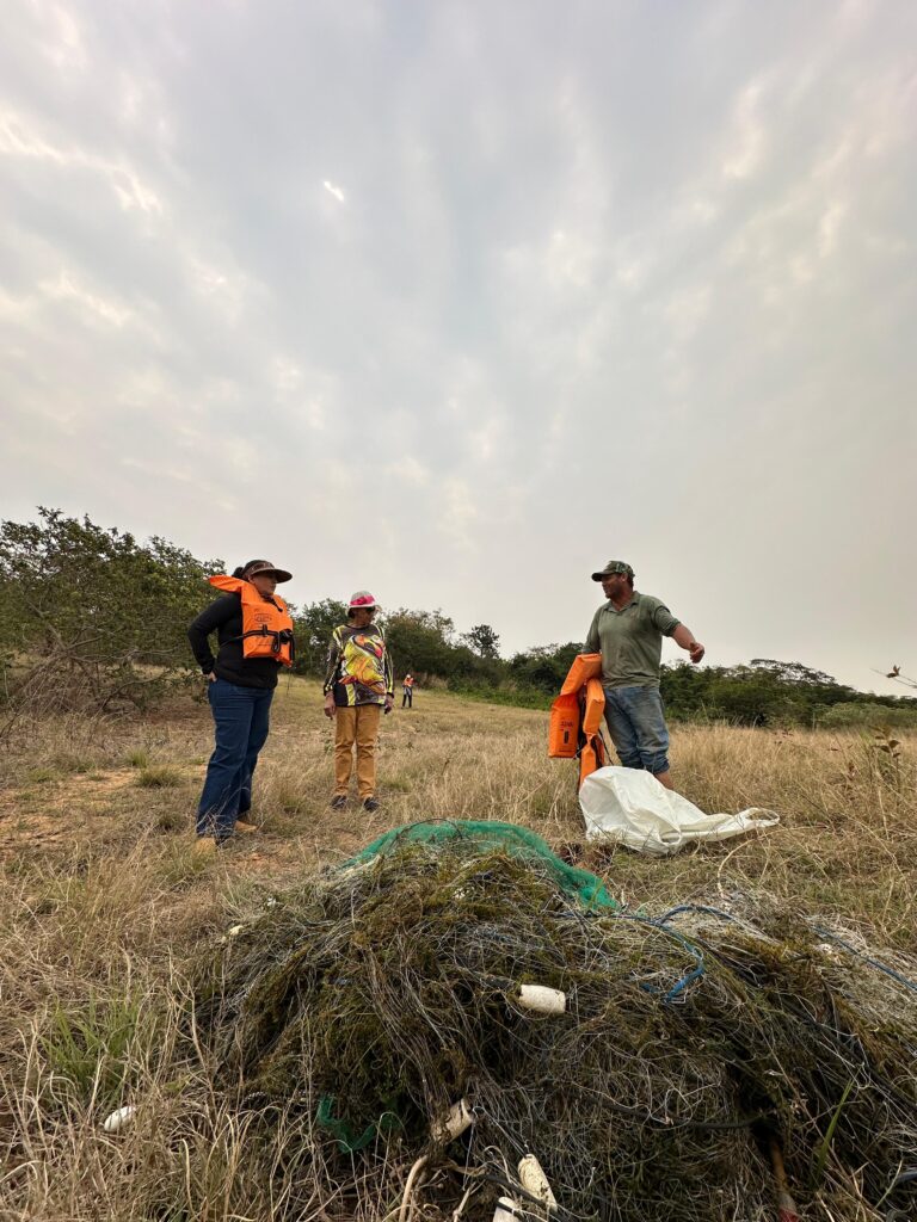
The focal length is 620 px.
[request] I want to know how far the blue jeans at [233, 754] is from the man in green shirt at [634, 667]. Report lengths in feet.
[reply] approx. 8.2 feet
[request] How far from the distant standing figure at [240, 690] is the person in pink hat at [358, 698]? Report lengths in feet.
[reply] approx. 3.2 feet
[request] So which is further, the person in pink hat at [358, 698] or the blue jeans at [233, 754]?
[reply] the person in pink hat
[request] The surface at [665, 1034] closer than the man in green shirt at [634, 667]? Write 1 for yes and 0 for no.
[reply] 1
[request] Which one is deeper in the image, the surface at [777, 1042] or the surface at [642, 623]?
[reply] the surface at [642, 623]
[request] Of the surface at [413, 977] and the distant standing figure at [240, 690], which has the smaller depth?
[reply] the surface at [413, 977]
[request] Measure the surface at [642, 623] to the surface at [665, 1034], straight line. Report lengths in feet.
[reply] approx. 8.6 feet
[request] What's the length of the vector from the surface at [777, 1042] to the surface at [413, 977]? Report lengths in feet.
[reply] approx. 3.2 feet
